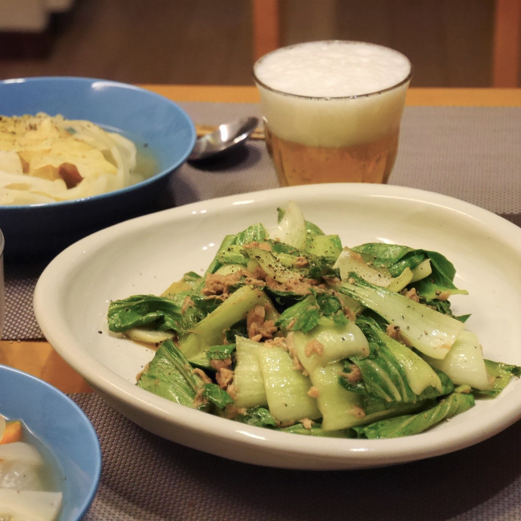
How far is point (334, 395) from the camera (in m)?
0.588
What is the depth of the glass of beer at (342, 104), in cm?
72.5
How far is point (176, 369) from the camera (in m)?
0.611
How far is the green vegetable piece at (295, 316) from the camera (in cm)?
60.6
